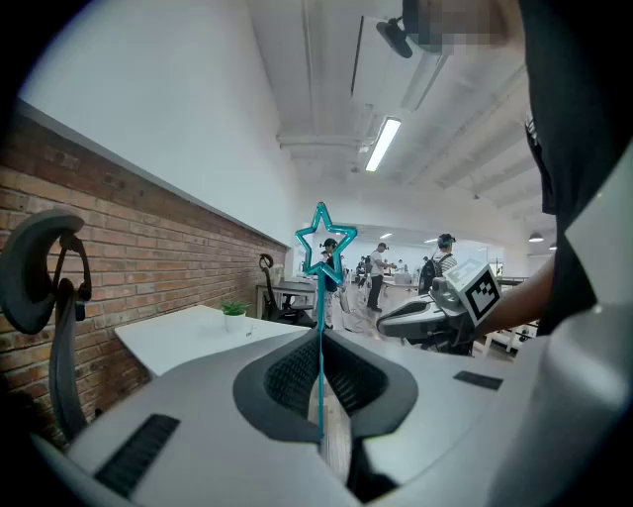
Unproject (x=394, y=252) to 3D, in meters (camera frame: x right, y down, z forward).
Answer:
(2.366, -0.094, 4.415)

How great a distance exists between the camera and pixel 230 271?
4.439 feet

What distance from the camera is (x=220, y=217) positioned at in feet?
3.69

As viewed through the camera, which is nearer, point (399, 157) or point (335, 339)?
point (335, 339)

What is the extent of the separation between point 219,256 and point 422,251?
5325 mm

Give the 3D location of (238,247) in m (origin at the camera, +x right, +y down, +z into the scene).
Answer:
(-0.851, -0.084, 1.477)

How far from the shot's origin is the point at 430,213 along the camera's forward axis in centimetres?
356.6

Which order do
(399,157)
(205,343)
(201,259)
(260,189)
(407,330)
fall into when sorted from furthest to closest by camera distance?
(399,157), (260,189), (201,259), (205,343), (407,330)

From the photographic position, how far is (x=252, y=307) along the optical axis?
73.58 inches

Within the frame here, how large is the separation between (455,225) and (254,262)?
535.6 centimetres

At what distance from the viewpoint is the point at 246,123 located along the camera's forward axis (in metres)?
1.01

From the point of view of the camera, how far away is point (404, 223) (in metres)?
3.58

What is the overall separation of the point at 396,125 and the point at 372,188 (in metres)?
2.21

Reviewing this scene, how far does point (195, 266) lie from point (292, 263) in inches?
101.14

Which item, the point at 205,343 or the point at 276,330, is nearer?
the point at 205,343

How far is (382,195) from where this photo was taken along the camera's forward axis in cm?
355.2

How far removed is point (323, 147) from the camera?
199.1 centimetres
